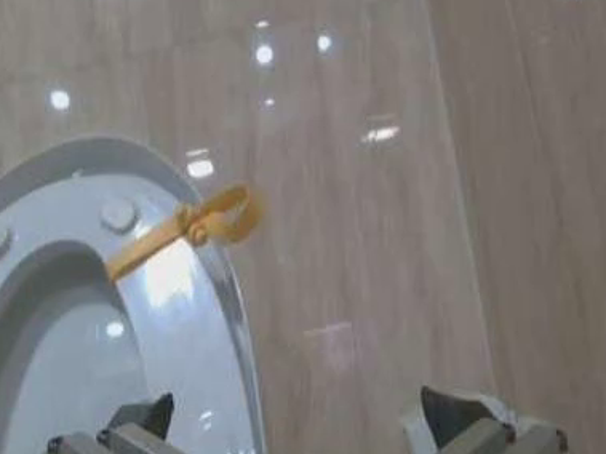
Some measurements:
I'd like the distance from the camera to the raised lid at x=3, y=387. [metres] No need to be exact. 0.47 metres.
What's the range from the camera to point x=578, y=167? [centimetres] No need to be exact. 43 centimetres.
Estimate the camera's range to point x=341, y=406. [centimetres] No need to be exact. 68 centimetres.
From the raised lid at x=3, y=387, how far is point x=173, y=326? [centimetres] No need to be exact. 19 centimetres.
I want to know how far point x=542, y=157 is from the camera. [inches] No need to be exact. 19 inches.
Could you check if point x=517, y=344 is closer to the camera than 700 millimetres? Yes.
